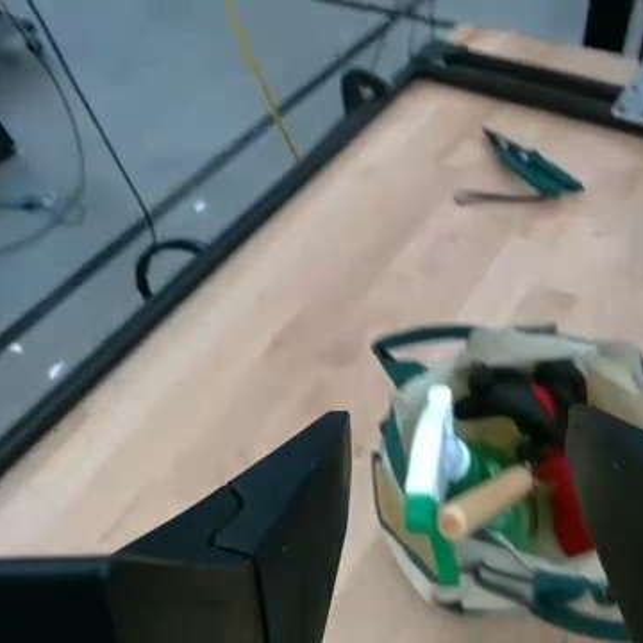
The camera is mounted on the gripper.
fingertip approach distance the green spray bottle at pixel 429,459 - 0.152 m.
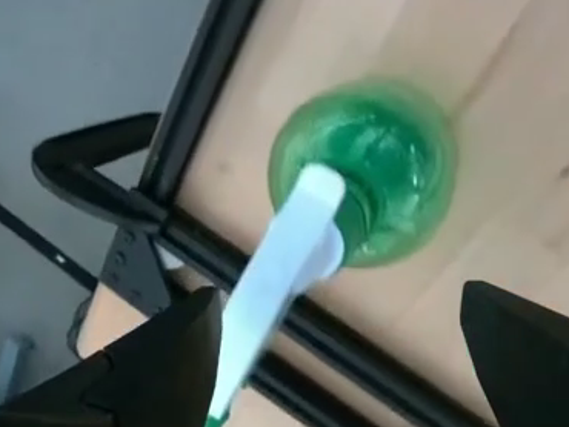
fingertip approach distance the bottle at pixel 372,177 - 0.095 m.
